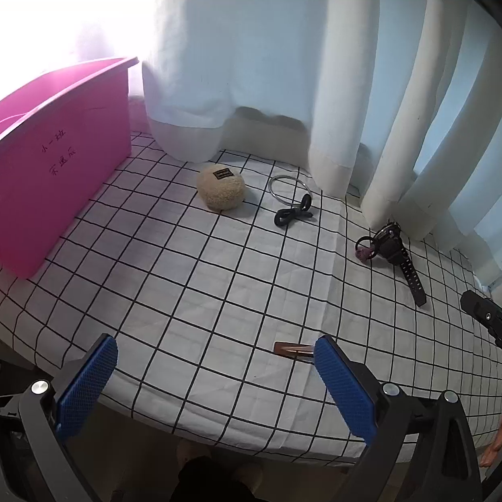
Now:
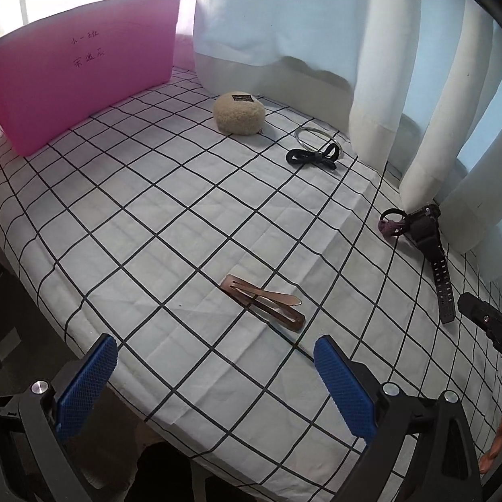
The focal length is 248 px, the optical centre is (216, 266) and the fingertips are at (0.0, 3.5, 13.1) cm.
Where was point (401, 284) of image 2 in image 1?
[382, 294]
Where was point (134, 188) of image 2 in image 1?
[171, 295]
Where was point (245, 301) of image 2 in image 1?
[292, 355]
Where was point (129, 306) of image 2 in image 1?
[221, 391]
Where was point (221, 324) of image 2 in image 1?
[284, 376]
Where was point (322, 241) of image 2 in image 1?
[324, 289]
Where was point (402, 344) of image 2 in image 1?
[394, 336]
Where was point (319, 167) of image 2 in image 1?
[301, 220]
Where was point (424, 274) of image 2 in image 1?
[396, 276]
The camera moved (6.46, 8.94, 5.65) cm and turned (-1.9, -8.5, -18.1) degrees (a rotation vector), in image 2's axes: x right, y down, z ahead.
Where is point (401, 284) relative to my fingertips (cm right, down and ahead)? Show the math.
In image 1: (382, 294)
Lens distortion: too large to triangulate
Depth ≈ 20.1 cm
Right of the camera ≈ 18.9 cm
Down from the camera ≈ 1.8 cm
Offset = (right, down, depth) - fingertips = (18.9, 1.8, 20.1) - (0.0, 3.5, 13.1) = (18.9, -1.7, 7.0) cm
Would closing now pinch that exact spot? no
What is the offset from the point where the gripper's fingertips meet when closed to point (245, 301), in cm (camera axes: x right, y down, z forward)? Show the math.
In image 1: (292, 355)
Lens distortion: too large to triangulate
Depth ≈ 18.2 cm
Right of the camera = (x - centre x) * depth / focal length = (245 - 216) * 18.2 / 248 = 2.1 cm
Down from the camera = (y - centre y) * depth / focal length = (301 - 266) * 18.2 / 248 = 2.6 cm
Offset = (right, down, depth) - fingertips = (2.1, 2.6, 18.2) - (0.0, 3.5, 13.1) = (2.1, -0.9, 5.1) cm
Would closing now pinch that exact spot? no
